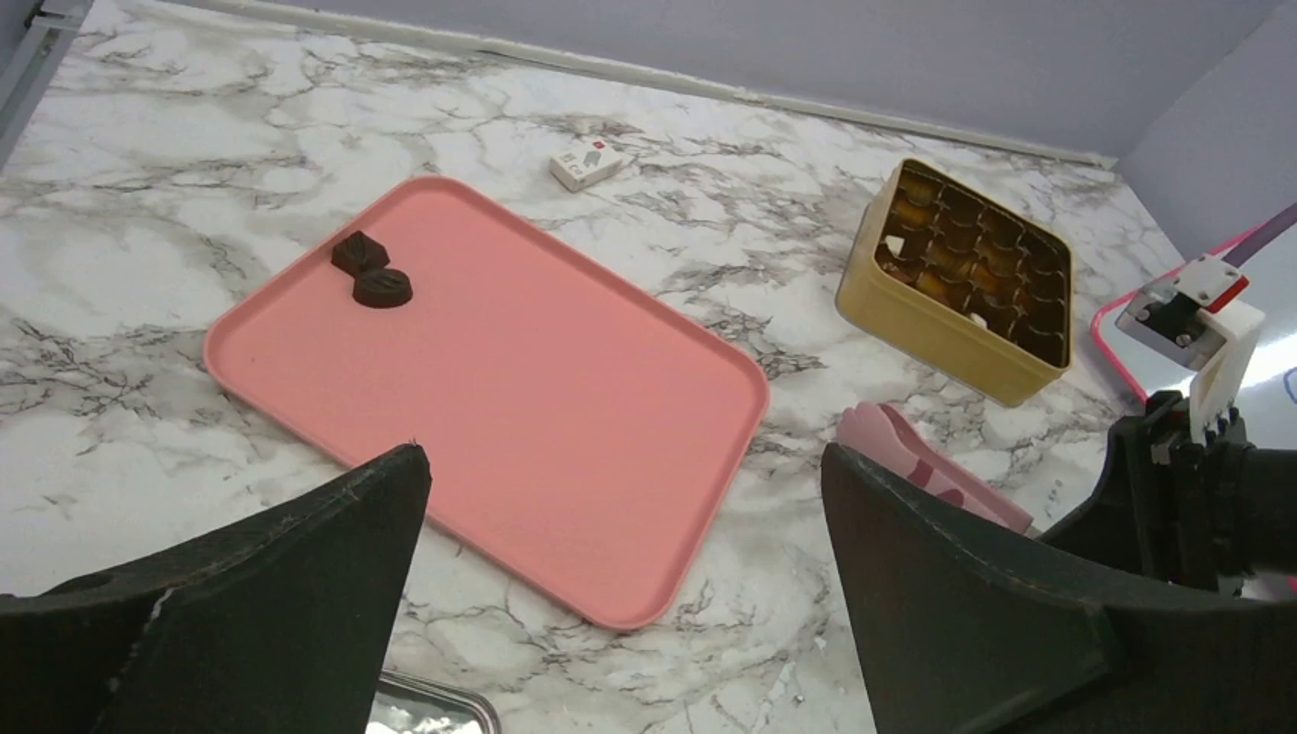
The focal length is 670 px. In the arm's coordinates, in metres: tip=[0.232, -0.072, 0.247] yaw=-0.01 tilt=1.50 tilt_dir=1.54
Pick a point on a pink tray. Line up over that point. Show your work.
Pink tray: at (578, 404)
Going straight down, the gripper lands at: (509, 675)
Offset right in the picture ≈ 0.025 m
Offset up in the picture ≈ 0.164 m
Picture right, in the arm's axes = (cos(yaw), sin(yaw)) = (cos(-0.01), sin(-0.01)) = (1.000, -0.010)
Picture up, in the arm's axes = (-sin(yaw), cos(yaw)) = (0.010, 1.000)
Move = offset right · picture right + offset up · picture up = 0.025 · (1.000, -0.010) + 0.164 · (0.010, 1.000) = (0.027, 0.164) m
Goal = tip + move = (0.232, -0.072) + (0.027, 0.164) = (0.259, 0.092) m
Length of the move = √(0.027² + 0.164²) = 0.166 m
Lined up already (within 0.02 m)? 0.166 ≥ 0.02, so no
